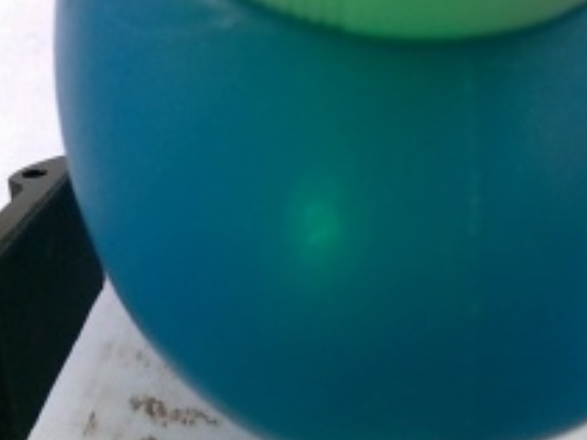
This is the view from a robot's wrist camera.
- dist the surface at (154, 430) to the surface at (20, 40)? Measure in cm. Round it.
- 16 cm
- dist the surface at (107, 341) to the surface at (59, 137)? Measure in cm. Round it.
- 8 cm
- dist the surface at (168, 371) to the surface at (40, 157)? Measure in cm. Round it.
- 9 cm
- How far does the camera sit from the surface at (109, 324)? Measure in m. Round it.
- 0.20 m
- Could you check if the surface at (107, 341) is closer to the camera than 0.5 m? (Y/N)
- Y
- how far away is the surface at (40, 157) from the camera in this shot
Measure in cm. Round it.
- 22 cm
